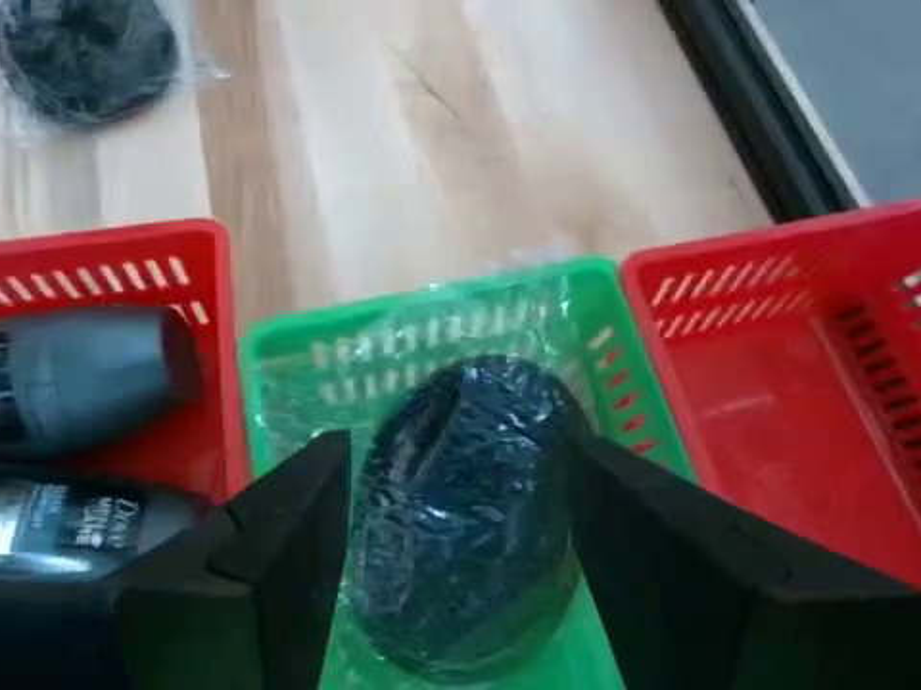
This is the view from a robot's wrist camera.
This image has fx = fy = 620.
Compute the distance from the fingertips to the green basket at 336,361. Give it in cm. 7.5
How far does the arm still need to advance before the fingertips are even with the red basket at 827,322? Give it in cm. 12.5
How far should you strafe to line up with the red basket at 827,322? Give it in cm. Positive means right. 15.0
